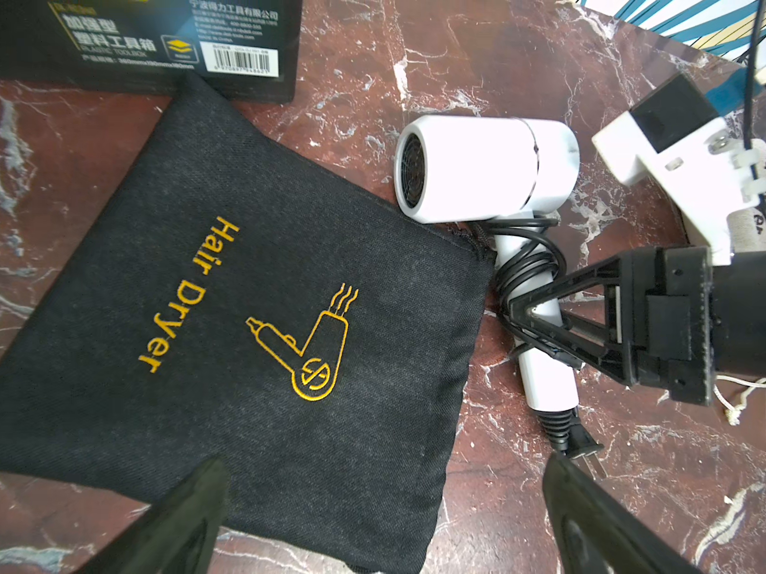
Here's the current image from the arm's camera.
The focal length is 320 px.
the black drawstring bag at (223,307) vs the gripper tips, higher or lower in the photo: higher
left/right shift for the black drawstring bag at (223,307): 0.09 m left
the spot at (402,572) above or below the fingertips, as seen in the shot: below
